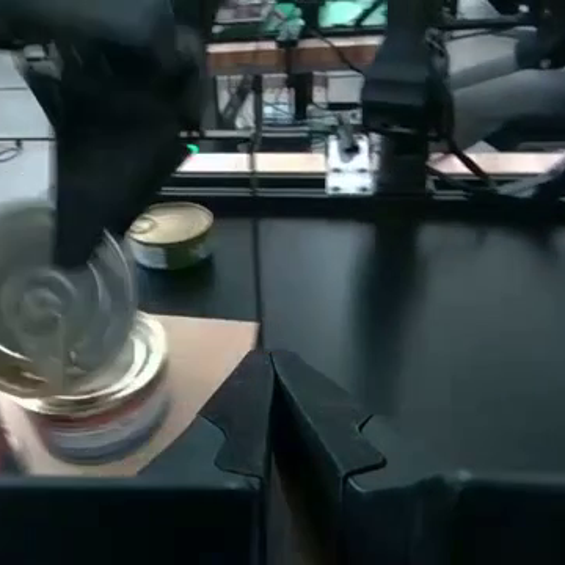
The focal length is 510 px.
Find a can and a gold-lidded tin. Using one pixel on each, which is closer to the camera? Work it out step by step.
Can: pixel (170, 229), depth ≈ 50.4 cm
Gold-lidded tin: pixel (93, 422), depth ≈ 24.7 cm
Depths: 24.7 < 50.4
Closer: gold-lidded tin
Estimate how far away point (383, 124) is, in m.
0.52
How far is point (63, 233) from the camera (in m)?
0.21
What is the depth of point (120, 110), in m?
0.19
